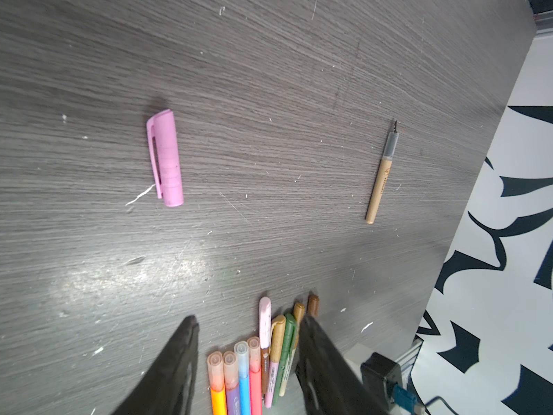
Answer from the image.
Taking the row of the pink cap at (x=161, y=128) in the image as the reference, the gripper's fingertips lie below it.
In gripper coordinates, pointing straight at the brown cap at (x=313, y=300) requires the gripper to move down.
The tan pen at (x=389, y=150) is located 28 centimetres from the end effector's fingertips.
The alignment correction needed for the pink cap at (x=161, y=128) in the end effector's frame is 5 centimetres to the left and 6 centimetres up.
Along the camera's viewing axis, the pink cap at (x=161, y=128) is 14 centimetres out.
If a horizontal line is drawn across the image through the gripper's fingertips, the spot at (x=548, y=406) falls below it.
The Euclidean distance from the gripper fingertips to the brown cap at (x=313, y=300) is 23 centimetres.
